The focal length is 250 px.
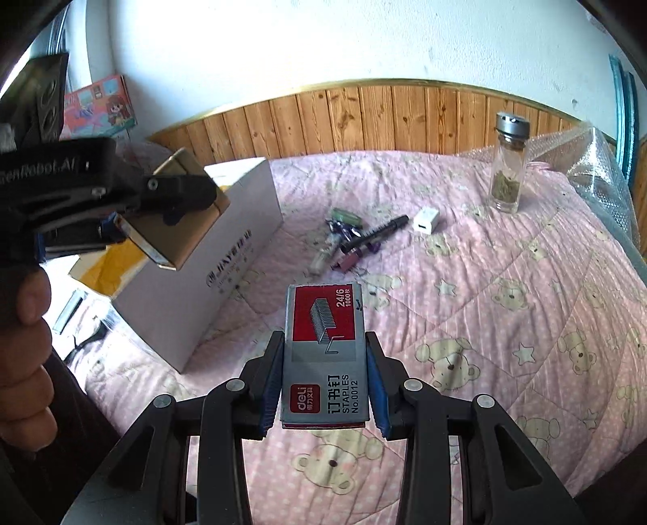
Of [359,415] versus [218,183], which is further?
[218,183]

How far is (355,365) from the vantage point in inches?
3.86

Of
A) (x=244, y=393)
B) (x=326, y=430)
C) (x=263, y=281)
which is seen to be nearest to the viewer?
(x=244, y=393)

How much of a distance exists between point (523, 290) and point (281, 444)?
316 millimetres

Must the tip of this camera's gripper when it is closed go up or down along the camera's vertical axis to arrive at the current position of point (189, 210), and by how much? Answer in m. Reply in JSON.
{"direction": "up", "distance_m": 0.069}

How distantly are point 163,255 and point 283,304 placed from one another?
18.8 centimetres

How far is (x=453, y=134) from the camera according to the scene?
0.55m

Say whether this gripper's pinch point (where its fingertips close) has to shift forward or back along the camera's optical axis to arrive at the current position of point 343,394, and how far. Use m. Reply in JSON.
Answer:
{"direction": "back", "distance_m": 0.037}

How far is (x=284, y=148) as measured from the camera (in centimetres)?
71.6

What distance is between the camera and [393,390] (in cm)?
7.3

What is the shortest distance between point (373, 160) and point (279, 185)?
25.4 cm

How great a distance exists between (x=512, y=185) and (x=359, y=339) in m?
0.45

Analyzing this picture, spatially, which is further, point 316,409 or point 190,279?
point 190,279

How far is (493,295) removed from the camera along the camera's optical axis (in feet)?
0.80

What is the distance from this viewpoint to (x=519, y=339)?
0.19 metres

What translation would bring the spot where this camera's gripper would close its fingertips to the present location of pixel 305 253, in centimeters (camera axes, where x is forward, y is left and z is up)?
(22.2, 2.6, 6.5)

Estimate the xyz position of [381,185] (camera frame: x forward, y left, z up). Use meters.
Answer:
(0.477, -0.120, 0.179)

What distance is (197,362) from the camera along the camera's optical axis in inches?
9.32

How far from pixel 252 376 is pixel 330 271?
242 millimetres

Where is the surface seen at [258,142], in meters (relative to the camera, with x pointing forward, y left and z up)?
(0.719, 0.214, 0.432)

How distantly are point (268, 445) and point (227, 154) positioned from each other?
2.889 ft

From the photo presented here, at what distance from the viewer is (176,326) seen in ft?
0.73

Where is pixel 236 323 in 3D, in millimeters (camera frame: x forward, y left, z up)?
(273, 100, -58)

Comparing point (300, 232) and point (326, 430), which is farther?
point (300, 232)

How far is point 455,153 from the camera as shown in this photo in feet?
1.93

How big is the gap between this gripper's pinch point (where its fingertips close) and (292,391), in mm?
39

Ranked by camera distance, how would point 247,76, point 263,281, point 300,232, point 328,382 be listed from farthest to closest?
point 247,76 > point 300,232 > point 263,281 > point 328,382
